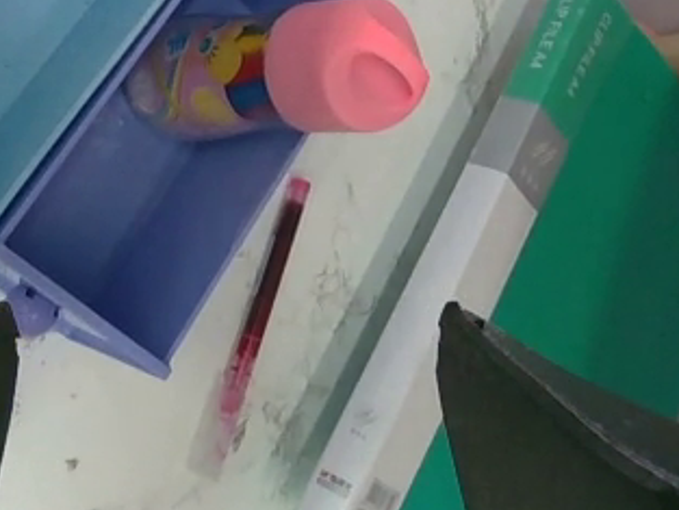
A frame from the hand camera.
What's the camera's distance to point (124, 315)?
Approximately 31.2 centimetres.
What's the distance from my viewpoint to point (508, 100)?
Approximately 44.2 centimetres.
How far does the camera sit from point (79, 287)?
Approximately 33.0 centimetres.
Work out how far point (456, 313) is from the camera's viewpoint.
Approximately 14.3 centimetres.
